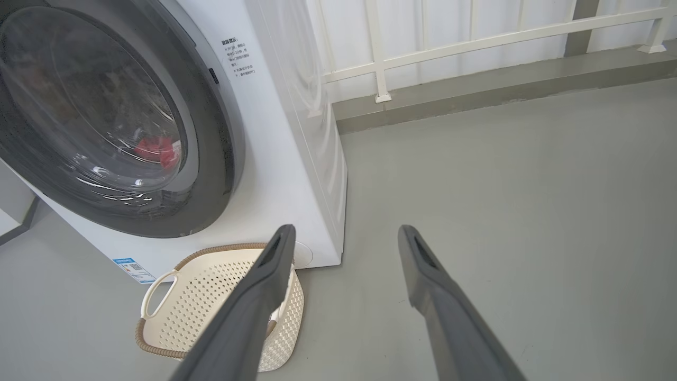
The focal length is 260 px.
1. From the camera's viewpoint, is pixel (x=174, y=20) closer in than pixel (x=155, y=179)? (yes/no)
yes
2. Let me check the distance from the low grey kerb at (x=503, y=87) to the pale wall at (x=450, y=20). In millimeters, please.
350 millimetres
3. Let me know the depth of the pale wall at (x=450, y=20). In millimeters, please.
1050 millimetres
